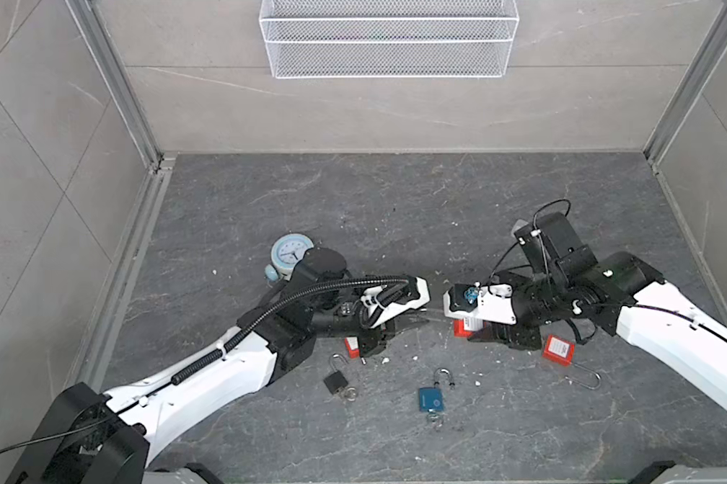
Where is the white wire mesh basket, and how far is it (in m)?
(338, 27), 0.919 m
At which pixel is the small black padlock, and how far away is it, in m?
(336, 381), 0.893 m
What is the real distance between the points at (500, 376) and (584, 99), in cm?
63.4
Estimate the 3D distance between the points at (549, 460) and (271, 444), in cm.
43.5
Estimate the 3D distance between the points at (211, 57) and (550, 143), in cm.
79.2
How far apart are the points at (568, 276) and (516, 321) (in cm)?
11.4
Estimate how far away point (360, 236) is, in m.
1.089
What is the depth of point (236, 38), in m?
1.030
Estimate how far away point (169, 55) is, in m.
1.064
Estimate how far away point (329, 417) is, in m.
0.857
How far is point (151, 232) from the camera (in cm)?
110.0
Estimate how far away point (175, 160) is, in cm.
123.9
